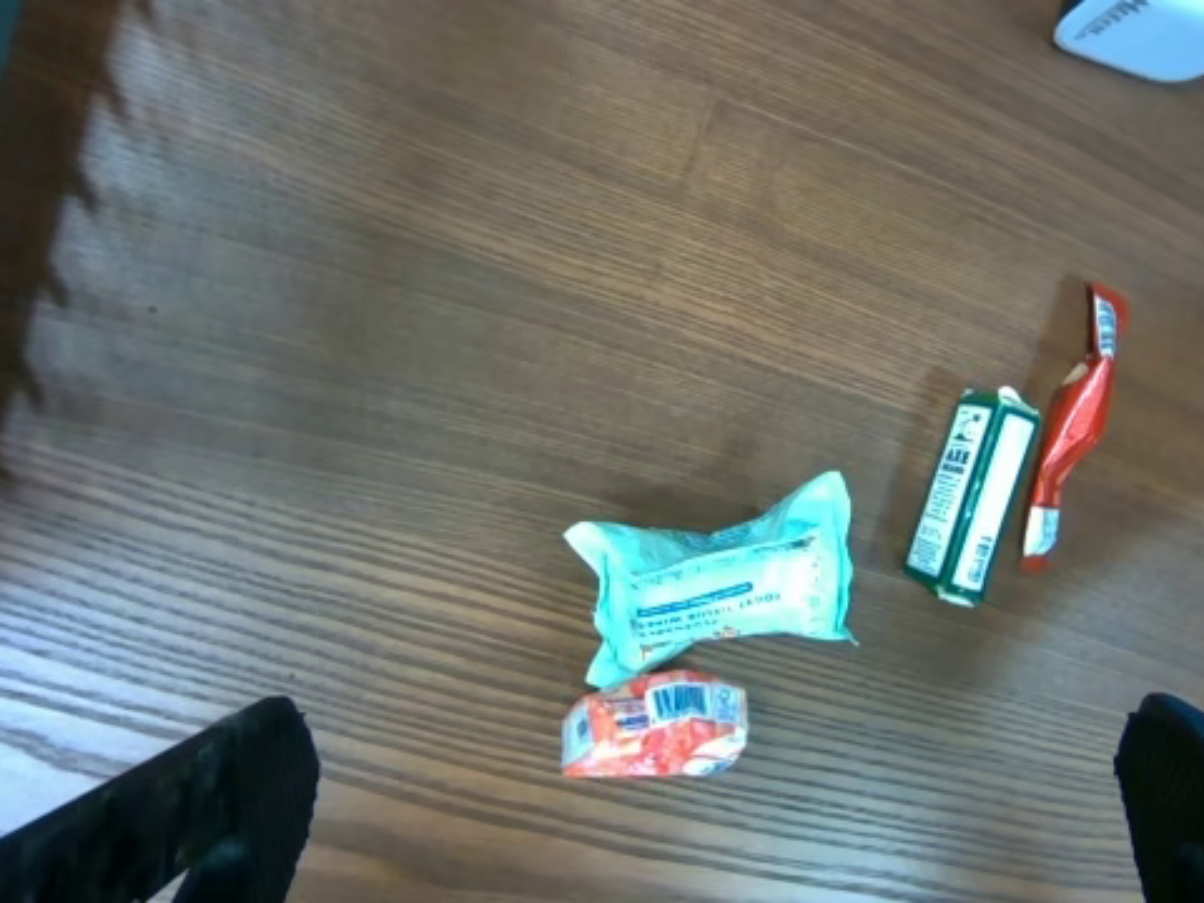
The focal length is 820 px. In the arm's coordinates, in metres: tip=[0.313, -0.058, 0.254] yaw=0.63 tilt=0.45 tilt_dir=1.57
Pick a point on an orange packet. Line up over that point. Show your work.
Orange packet: pixel (655, 728)
Where the gripper would land: (551, 472)
Error right in the image ≈ 0.037 m
Error up in the image ≈ -0.099 m
Image right, in the arm's axes = (cos(yaw), sin(yaw)) = (cos(0.63), sin(0.63)) = (0.808, 0.589)
Image up, in the arm's axes = (-sin(yaw), cos(yaw)) = (-0.589, 0.808)
Move = error right · image right + error up · image up = 0.037 · (0.808, 0.589) + (-0.099) · (-0.589, 0.808) = (0.088, -0.058) m
New position = tip + move = (0.313, -0.058) + (0.088, -0.058) = (0.401, -0.116) m
Length of the move = √(0.088² + (-0.058)²) = 0.105 m
Already lined up (within 0.02 m)? 0.105 ≥ 0.02, so no
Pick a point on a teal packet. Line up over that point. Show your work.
Teal packet: pixel (756, 578)
Where the gripper would land: (551, 472)
Error right in the image ≈ 0.079 m
Error up in the image ≈ -0.041 m
Image right, in the arm's axes = (cos(yaw), sin(yaw)) = (cos(0.63), sin(0.63)) = (0.808, 0.589)
Image up, in the arm's axes = (-sin(yaw), cos(yaw)) = (-0.589, 0.808)
Move = error right · image right + error up · image up = 0.079 · (0.808, 0.589) + (-0.041) · (-0.589, 0.808) = (0.088, 0.013) m
New position = tip + move = (0.313, -0.058) + (0.088, 0.013) = (0.401, -0.045) m
Length of the move = √(0.088² + 0.013²) = 0.089 m
Already lined up (within 0.02 m)? 0.089 ≥ 0.02, so no
